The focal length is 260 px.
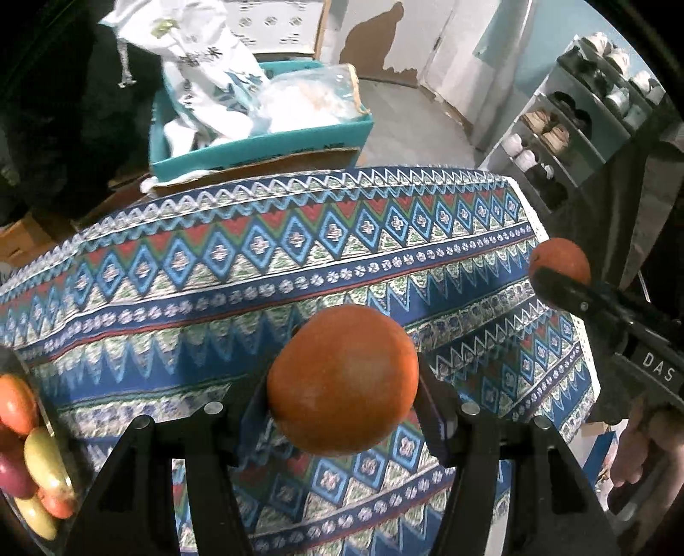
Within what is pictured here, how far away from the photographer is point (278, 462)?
16.4 cm

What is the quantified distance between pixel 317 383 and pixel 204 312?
0.508ft

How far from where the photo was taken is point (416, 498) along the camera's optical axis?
0.534ft

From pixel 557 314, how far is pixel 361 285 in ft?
0.971

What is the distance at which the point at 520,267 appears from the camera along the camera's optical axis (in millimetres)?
298

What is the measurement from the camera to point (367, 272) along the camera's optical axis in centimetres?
24.7

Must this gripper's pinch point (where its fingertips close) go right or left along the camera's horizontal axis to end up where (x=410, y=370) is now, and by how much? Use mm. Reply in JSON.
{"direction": "right", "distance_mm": 24}

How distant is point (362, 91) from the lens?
44.06 inches

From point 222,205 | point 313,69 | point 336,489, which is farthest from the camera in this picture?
point 313,69

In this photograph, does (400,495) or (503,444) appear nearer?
(503,444)

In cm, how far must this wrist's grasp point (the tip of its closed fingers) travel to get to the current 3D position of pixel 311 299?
10.0

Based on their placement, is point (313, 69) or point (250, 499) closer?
point (250, 499)

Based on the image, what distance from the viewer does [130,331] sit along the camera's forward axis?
0.515ft

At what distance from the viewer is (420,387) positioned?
0.300 feet

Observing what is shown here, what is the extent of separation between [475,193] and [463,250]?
9.8 centimetres

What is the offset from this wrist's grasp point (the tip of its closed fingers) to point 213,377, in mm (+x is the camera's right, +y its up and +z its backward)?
(-96, -33, -45)

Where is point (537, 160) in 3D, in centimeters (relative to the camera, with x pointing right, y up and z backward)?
(77.0, 49.9, -71.6)

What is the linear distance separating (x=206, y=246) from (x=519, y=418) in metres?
0.364

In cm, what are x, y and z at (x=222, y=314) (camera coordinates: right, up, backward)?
(-9.5, -2.1, -19.6)

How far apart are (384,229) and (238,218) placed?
0.146m

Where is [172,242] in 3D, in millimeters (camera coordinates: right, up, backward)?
(-148, 40, -194)

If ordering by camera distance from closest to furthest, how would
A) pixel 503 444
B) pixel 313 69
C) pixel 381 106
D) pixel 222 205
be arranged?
pixel 503 444, pixel 222 205, pixel 313 69, pixel 381 106

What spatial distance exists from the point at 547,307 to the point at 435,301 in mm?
187

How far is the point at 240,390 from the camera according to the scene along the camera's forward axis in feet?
0.267

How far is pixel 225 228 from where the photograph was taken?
21.4cm

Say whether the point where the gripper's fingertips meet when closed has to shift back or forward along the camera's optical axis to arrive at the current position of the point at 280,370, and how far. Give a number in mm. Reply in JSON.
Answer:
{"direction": "back", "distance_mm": 46}

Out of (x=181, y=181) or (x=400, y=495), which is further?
(x=181, y=181)
